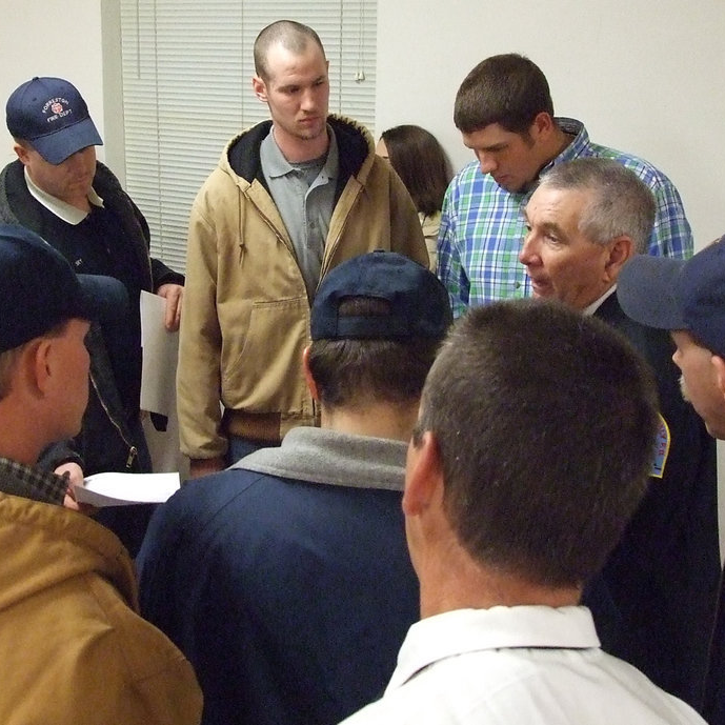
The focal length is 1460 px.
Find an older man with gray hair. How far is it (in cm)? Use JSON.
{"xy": [686, 461], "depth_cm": 202.9}
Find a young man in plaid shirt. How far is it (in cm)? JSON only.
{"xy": [511, 180], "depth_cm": 268.5}
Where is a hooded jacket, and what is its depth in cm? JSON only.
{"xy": [269, 288], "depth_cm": 266.3}
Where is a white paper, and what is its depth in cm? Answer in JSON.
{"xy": [157, 355], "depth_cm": 276.9}
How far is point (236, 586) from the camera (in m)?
1.652
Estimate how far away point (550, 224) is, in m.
2.272
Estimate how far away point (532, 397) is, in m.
1.387
